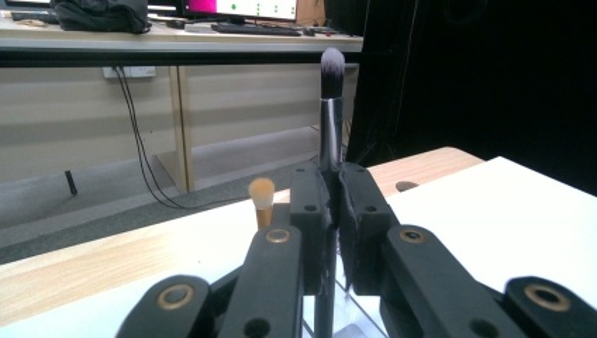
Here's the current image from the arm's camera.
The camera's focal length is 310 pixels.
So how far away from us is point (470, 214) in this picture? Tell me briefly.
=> Point (470, 214) sits about 41.8 cm away.
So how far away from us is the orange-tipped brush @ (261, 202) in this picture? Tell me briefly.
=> The orange-tipped brush @ (261, 202) sits about 14.5 cm away.
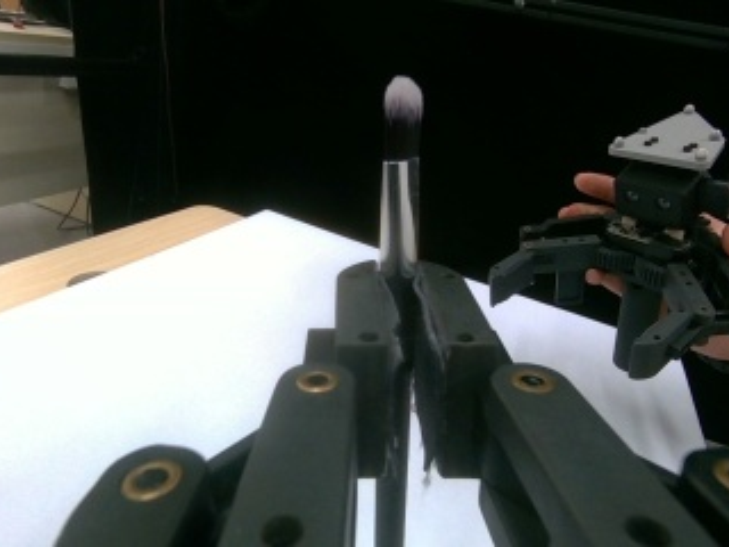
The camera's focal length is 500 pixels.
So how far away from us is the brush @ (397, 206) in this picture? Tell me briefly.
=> The brush @ (397, 206) sits about 9.6 cm away.
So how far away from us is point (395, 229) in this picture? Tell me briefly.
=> Point (395, 229) sits about 9.7 cm away.
